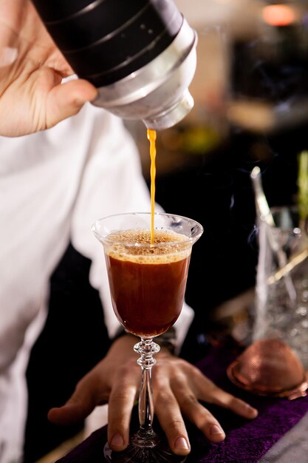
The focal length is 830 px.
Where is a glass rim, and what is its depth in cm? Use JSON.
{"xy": [148, 245], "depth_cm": 61.4}
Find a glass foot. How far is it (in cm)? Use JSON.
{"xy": [144, 454], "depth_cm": 63.9}
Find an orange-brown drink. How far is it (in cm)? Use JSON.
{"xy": [148, 279], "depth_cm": 62.7}
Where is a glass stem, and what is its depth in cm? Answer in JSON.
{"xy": [146, 383], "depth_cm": 64.7}
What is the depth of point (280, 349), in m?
0.730
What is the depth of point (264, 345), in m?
0.737
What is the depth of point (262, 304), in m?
0.812
